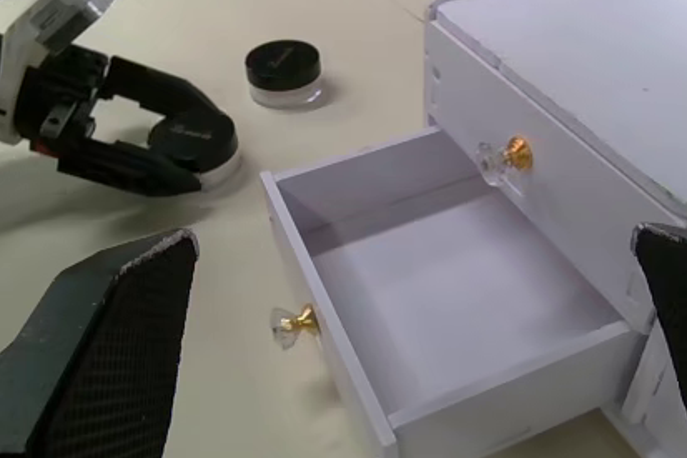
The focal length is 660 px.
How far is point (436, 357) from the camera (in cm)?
28.7
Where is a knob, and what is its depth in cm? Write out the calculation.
Pixel: (516, 154)
Endpoints: (479, 167), (533, 156)
Apparent size = √((533 - 479)² + (167 - 156)²) = 55 px
Actual size ≈ 2.1 cm
Depth = focal length · actual size / apparent size = 660 · 2.1 / 55 = 25.2 cm
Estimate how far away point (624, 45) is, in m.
0.26
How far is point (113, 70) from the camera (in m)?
0.39
